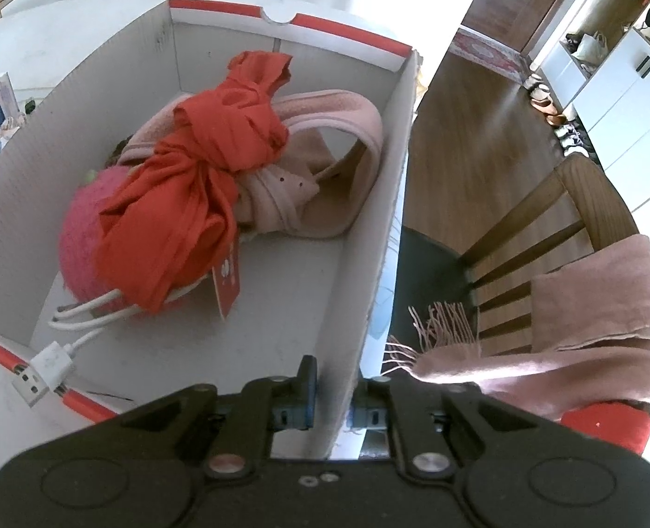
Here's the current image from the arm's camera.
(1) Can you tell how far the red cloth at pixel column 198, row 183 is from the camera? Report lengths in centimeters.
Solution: 12.6cm
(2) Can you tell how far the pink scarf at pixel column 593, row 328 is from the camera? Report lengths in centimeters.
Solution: 33.6cm
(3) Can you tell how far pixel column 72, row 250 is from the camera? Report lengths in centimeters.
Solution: 14.3cm
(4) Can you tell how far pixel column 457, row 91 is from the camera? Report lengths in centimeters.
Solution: 174.2cm
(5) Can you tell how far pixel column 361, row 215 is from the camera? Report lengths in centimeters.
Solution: 21.4cm
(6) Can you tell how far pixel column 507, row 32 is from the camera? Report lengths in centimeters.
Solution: 212.3cm
